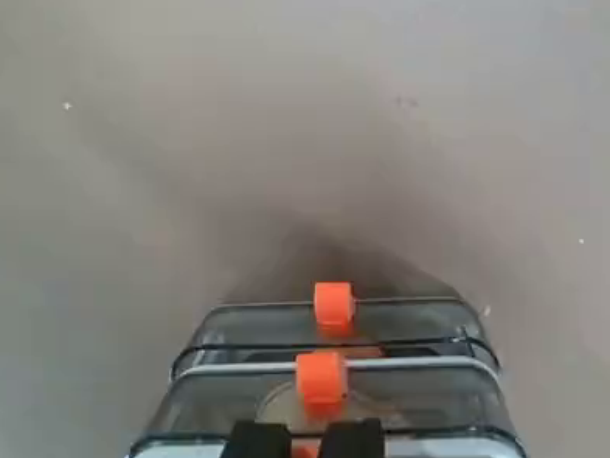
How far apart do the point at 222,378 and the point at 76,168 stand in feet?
0.382

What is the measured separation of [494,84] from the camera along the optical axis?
23.9 cm

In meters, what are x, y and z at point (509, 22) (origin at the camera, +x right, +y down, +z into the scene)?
(0.079, -0.080, 0.231)

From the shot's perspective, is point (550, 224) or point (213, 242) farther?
point (213, 242)

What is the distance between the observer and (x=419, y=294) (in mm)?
272

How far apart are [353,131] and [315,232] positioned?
0.048 meters

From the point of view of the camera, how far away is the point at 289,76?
0.813ft

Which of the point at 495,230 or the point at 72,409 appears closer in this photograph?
the point at 495,230

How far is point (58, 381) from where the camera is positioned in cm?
31.0

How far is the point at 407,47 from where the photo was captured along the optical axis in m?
0.239

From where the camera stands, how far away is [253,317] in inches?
10.41

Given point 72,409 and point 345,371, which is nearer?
point 345,371

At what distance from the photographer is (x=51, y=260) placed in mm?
288

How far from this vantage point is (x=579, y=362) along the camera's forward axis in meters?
0.273

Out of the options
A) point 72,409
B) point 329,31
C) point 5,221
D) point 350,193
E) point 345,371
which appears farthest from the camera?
point 72,409

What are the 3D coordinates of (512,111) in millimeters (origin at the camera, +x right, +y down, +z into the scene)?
(85, -48, 241)

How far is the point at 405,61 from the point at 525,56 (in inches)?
1.84

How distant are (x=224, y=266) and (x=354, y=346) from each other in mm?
78

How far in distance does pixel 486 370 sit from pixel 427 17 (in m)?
0.137

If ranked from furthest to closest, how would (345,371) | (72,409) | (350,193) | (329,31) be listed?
1. (72,409)
2. (350,193)
3. (329,31)
4. (345,371)

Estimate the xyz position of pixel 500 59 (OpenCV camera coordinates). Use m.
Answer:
(0.077, -0.067, 0.236)

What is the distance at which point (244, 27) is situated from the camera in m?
0.244

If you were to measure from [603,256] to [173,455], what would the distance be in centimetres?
19.5
